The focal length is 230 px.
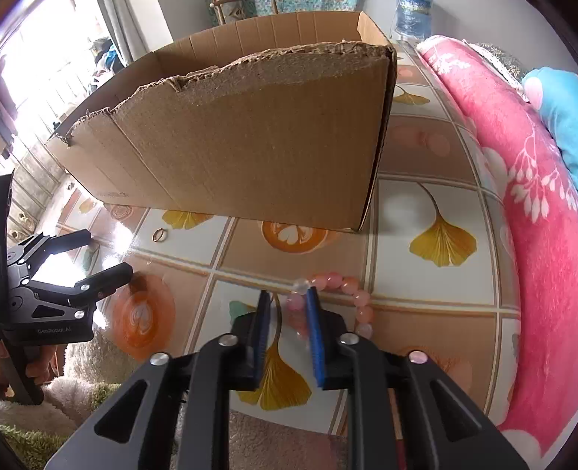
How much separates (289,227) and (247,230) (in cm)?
2.9

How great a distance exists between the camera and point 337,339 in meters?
0.079

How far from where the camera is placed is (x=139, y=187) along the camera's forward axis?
154 mm

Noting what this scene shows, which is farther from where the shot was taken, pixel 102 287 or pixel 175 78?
pixel 102 287

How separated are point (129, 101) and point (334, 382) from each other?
0.485ft

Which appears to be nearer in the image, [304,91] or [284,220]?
[304,91]

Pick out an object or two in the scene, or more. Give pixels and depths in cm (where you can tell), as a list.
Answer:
- pink floral blanket (530, 219)
- fluffy towel (103, 367)
- pink bead bracelet (357, 293)
- cardboard box (251, 144): 9.7 cm
- gold ring (159, 235)

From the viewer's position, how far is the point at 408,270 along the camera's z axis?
126mm

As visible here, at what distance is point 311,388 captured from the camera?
0.102 metres

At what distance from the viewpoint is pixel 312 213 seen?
13.8cm

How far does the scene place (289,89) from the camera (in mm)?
69

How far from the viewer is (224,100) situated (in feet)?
0.252

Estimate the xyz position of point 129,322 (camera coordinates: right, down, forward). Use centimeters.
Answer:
(-12.0, 6.4, 13.3)

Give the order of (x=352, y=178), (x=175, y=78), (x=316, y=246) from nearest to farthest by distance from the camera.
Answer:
(x=175, y=78) → (x=352, y=178) → (x=316, y=246)

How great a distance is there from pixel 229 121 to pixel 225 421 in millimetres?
109

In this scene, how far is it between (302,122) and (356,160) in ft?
0.093

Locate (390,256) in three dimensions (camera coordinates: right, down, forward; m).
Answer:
(0.064, 0.013, 0.133)

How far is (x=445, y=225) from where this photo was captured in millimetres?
134
